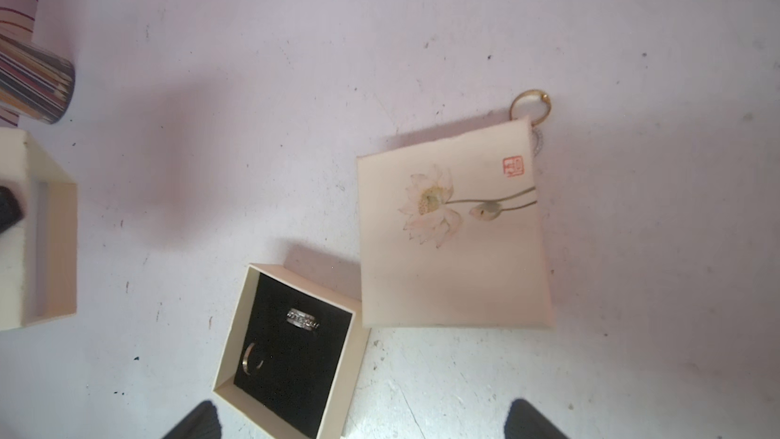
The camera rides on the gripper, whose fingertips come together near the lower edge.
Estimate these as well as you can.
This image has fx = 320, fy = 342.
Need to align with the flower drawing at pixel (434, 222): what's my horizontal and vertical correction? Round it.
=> Slide 3 cm right and 2 cm up.
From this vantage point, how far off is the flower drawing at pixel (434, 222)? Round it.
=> 16 cm or so.
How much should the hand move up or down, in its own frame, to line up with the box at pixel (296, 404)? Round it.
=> Go 9 cm down.
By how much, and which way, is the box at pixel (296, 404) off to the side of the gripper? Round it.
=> Around 4 cm left.
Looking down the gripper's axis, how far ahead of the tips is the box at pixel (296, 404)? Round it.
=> The box at pixel (296, 404): 8 cm.
